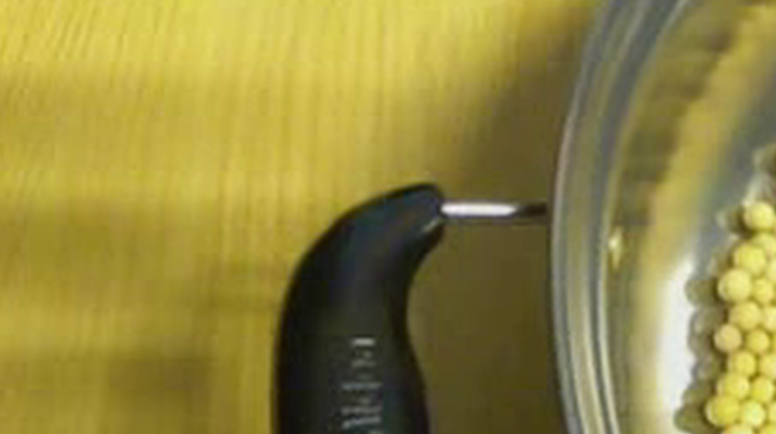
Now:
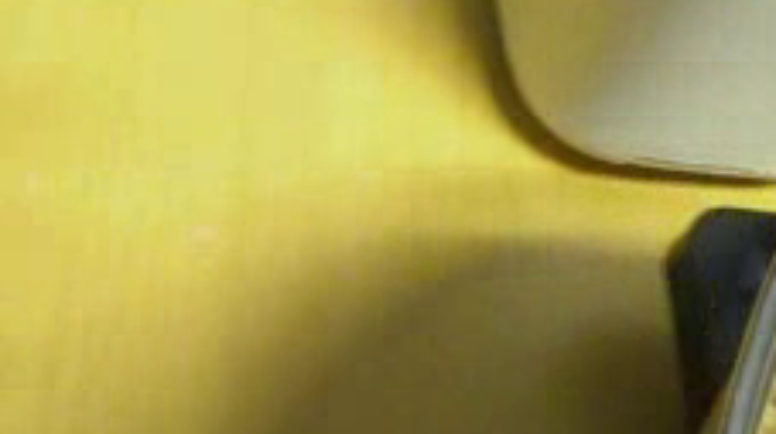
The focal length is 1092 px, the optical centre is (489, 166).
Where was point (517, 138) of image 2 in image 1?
out of view
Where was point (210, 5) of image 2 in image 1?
out of view
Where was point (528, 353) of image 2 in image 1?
out of view
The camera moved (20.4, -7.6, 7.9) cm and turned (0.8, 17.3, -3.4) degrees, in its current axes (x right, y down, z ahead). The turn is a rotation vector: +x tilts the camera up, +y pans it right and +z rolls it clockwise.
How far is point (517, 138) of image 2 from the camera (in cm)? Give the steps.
Same point in image 1: out of view, so can't triangulate
Depth: about 34.7 cm
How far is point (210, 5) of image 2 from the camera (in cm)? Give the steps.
Same point in image 1: out of view, so can't triangulate
Depth: about 33.4 cm
